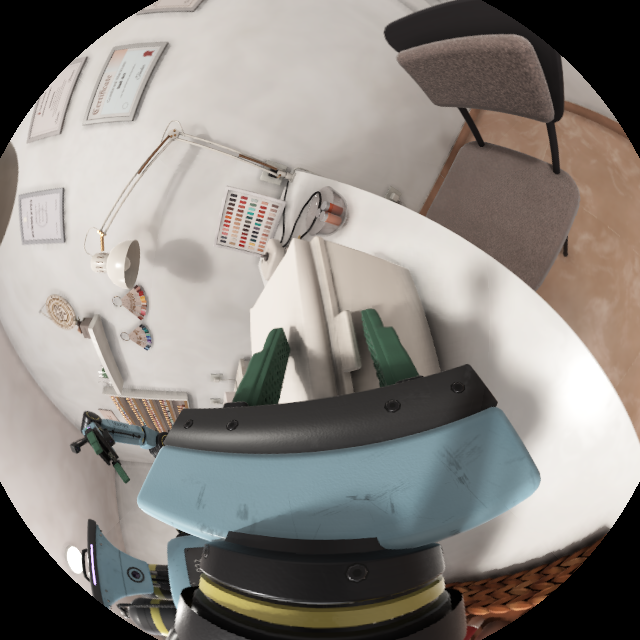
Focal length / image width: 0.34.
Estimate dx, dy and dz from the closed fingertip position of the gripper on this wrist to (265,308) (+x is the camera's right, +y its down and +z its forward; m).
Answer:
(-0.061, -0.020, 0.074)

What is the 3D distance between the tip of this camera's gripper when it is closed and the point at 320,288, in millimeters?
34

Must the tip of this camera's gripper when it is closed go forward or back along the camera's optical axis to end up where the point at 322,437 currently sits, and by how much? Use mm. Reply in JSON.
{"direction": "back", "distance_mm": 101}

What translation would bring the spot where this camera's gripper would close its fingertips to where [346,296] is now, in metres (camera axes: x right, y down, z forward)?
(0.018, -0.026, 0.017)

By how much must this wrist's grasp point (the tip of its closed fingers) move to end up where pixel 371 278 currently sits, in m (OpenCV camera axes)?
(0.046, -0.047, 0.045)

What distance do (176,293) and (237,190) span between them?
1.824ft

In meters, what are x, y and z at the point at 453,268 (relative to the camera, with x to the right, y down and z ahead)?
(0.145, -0.056, 0.199)

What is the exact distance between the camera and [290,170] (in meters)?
0.686

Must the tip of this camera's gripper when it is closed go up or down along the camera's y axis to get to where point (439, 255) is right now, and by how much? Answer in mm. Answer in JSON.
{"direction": "up", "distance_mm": 82}

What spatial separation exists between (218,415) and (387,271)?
0.674 ft

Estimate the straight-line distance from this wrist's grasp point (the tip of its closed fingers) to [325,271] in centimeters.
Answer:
4.8

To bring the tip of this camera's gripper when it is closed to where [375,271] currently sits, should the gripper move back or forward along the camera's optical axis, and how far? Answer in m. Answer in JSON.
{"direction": "forward", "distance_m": 0.053}

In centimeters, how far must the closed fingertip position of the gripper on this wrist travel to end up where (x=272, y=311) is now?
7.4

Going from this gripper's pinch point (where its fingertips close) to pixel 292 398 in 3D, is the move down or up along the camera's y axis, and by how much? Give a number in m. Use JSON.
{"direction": "down", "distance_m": 0.052}

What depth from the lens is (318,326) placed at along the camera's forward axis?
0.147m

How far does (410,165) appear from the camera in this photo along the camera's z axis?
804 mm

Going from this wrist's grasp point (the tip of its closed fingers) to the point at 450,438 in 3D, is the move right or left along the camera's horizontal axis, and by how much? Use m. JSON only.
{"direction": "right", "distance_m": 0.028}

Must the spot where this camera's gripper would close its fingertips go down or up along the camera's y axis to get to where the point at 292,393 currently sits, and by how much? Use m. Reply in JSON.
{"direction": "down", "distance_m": 0.048}

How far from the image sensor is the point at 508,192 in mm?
319

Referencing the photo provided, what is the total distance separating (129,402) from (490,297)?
6.400 ft
